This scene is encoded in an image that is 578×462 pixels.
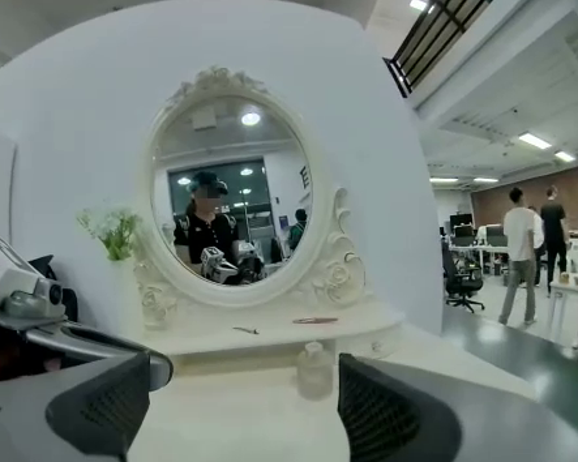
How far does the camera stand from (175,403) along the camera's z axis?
239 mm

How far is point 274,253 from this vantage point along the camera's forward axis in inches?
21.52

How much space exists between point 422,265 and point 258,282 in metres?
0.53

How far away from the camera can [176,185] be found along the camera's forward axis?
502mm

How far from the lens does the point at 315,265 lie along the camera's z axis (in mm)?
509

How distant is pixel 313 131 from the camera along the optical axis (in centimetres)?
55.8

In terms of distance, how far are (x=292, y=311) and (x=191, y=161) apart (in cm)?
51.0

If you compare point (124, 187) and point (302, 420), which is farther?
point (124, 187)

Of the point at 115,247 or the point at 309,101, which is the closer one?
the point at 115,247

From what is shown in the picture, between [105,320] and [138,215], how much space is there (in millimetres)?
377

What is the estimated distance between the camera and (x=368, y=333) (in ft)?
1.26

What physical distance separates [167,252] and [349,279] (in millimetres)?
479

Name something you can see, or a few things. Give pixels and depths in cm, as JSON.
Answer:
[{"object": "small container", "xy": [315, 371], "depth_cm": 28.5}]

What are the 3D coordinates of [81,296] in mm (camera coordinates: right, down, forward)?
(-658, 197, 390)

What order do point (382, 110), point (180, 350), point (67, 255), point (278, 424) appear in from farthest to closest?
point (382, 110) → point (67, 255) → point (180, 350) → point (278, 424)

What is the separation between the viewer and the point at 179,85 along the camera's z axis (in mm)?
506

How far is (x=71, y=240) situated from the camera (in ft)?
1.34

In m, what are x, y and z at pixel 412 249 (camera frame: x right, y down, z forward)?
(0.397, 0.050, 0.606)
